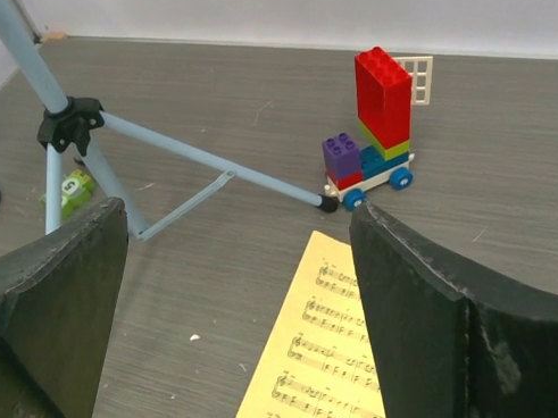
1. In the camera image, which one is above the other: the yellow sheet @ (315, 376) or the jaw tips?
The jaw tips.
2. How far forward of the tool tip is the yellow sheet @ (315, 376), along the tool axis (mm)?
57 millimetres.
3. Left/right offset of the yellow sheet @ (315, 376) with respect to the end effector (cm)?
Right by 7.0 centimetres.
